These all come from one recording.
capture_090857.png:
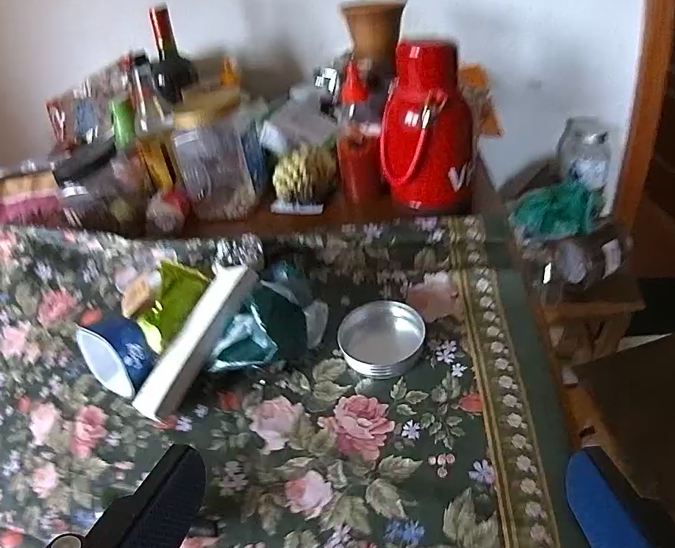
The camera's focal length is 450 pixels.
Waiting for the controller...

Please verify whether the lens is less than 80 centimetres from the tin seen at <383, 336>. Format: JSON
{"estimate": true}
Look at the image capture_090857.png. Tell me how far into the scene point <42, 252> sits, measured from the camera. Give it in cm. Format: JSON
{"estimate_cm": 51.9}
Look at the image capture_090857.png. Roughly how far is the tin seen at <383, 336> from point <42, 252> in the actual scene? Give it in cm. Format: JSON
{"estimate_cm": 46.9}
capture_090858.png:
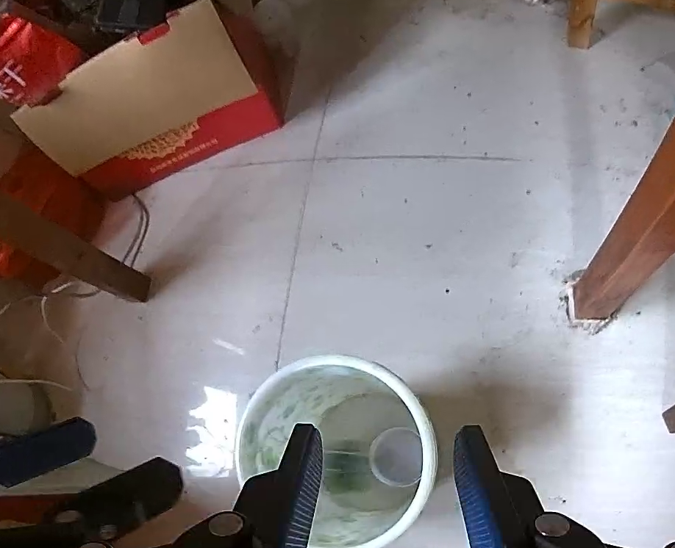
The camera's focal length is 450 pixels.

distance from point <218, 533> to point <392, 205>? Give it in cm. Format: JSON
{"estimate_cm": 58.0}
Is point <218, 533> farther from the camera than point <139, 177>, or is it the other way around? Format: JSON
{"estimate": "point <139, 177>"}
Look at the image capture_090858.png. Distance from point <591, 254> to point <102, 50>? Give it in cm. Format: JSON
{"estimate_cm": 71.4}
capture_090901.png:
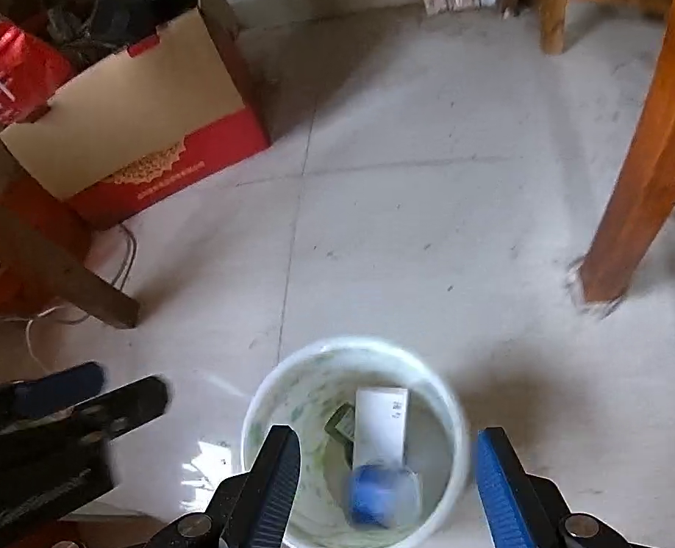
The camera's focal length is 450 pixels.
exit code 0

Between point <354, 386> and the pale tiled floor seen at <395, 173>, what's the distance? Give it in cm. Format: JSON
{"estimate_cm": 34.9}
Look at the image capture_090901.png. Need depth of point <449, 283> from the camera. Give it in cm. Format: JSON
{"estimate_cm": 54.8}
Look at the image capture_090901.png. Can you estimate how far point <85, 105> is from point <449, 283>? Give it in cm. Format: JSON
{"estimate_cm": 56.4}
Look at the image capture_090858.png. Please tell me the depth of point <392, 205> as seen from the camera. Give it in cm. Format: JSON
{"estimate_cm": 62.6}
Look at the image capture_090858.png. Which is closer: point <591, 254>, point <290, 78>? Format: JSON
{"estimate": "point <591, 254>"}
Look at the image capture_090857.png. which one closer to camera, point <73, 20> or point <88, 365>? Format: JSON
{"estimate": "point <88, 365>"}
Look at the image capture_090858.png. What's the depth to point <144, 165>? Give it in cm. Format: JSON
{"estimate_cm": 73.0}
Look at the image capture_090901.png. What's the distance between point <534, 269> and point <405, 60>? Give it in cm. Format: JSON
{"estimate_cm": 47.7}
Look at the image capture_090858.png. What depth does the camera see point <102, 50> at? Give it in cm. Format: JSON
{"estimate_cm": 51.0}
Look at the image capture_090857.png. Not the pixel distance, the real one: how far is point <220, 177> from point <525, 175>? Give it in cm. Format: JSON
{"estimate_cm": 59.6}
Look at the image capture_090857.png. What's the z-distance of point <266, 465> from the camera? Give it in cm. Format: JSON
{"estimate_cm": 30.9}
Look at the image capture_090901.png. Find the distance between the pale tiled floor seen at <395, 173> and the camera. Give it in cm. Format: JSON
{"estimate_cm": 64.7}
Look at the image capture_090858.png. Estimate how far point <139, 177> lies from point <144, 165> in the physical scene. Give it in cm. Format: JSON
{"estimate_cm": 3.8}
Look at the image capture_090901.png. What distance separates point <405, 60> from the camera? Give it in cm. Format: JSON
{"estimate_cm": 77.0}
